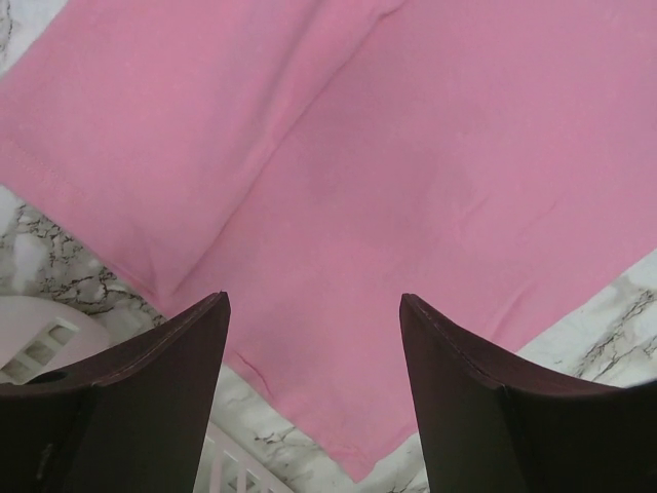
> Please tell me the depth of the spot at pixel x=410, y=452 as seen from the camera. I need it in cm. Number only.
32
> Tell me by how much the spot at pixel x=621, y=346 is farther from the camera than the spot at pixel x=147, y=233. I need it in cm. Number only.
6
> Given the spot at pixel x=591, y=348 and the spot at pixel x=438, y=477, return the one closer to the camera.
spot at pixel x=438, y=477
